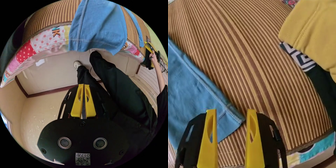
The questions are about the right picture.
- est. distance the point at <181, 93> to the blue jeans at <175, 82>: 4.0 centimeters.
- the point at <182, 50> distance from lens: 23.1 centimeters.
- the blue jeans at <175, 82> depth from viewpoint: 20.0 centimeters.
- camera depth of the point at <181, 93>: 19.3 centimeters.
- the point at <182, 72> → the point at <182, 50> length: 7.8 centimeters.
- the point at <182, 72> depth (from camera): 20.7 centimeters.
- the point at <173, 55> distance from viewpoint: 22.1 centimeters.
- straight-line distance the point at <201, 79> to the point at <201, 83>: 1.2 centimeters.
